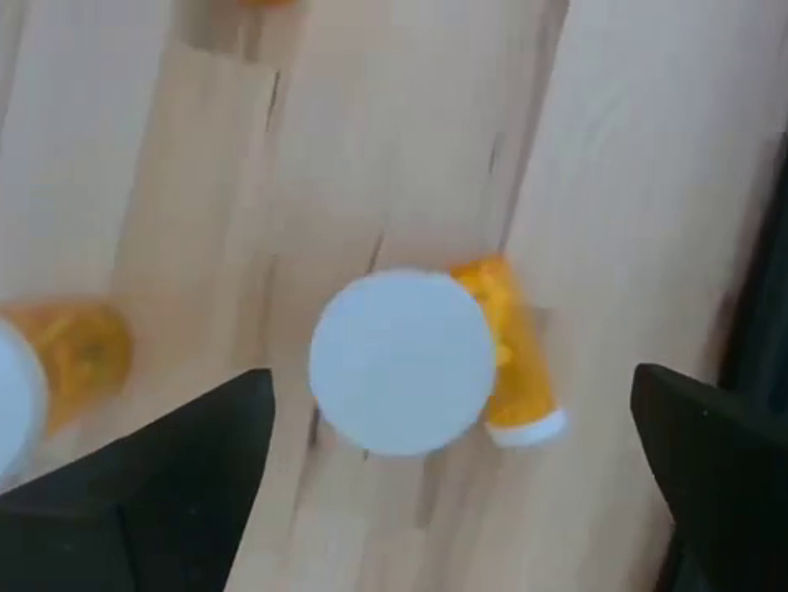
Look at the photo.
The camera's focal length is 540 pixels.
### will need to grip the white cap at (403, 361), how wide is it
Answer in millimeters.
43mm

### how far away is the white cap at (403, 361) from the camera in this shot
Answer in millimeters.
122mm

